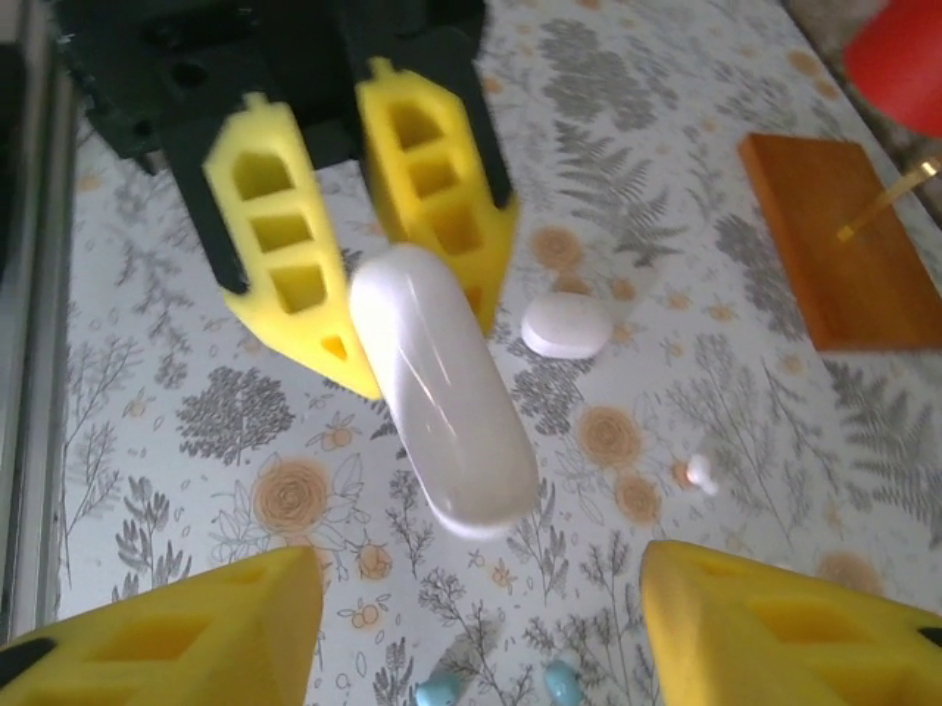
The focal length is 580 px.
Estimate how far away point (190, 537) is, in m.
0.30
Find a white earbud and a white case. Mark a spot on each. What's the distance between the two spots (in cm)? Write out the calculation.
White earbud: pixel (698, 469), depth ≈ 35.4 cm
White case: pixel (442, 390), depth ≈ 10.6 cm
Difference across the image ≈ 15.8 cm
Depth difference = 35.4 − 10.6 = 24.8 cm
Total distance = √(difference across the image² + depth difference²) = √(15.8² + 24.8²) = 29.4 cm
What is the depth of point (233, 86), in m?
0.11
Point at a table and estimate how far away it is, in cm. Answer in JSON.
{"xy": [133, 412], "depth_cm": 32.0}
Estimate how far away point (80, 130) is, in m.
0.40
